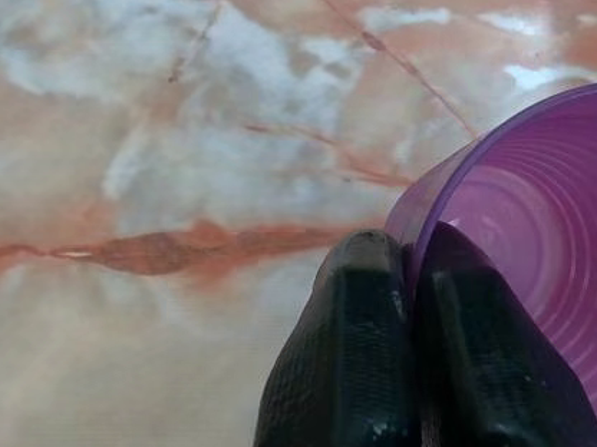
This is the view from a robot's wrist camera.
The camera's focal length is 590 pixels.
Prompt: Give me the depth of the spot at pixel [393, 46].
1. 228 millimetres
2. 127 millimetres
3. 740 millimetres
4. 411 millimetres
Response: 1.

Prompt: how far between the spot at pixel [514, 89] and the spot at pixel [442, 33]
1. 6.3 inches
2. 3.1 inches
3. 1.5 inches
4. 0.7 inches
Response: 3.

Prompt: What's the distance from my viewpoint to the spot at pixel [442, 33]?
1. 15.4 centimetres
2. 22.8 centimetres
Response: 2.

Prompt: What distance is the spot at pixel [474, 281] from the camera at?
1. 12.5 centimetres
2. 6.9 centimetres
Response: 2.

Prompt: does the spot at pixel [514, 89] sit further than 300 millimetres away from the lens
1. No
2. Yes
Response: 1.

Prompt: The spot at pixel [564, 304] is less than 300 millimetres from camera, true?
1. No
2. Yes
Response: 2.

